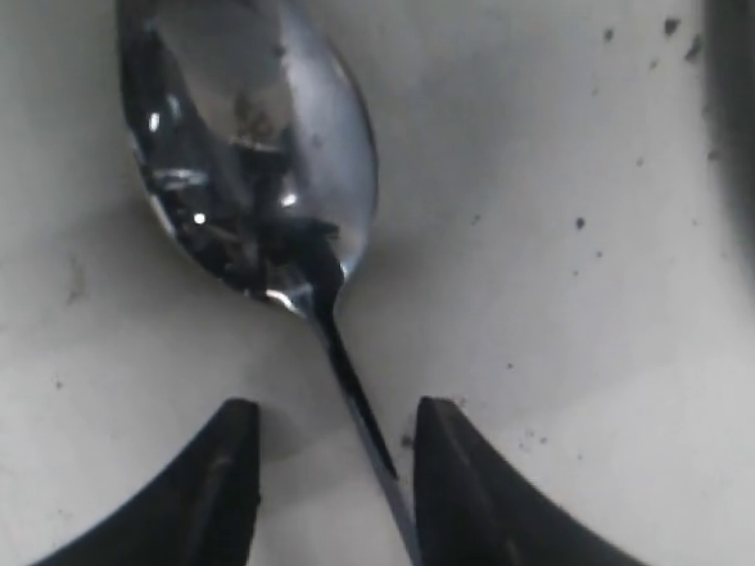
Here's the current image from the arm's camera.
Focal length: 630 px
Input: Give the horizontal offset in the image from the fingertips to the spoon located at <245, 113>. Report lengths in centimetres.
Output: 1.5 cm left
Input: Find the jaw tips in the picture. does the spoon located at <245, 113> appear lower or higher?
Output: higher
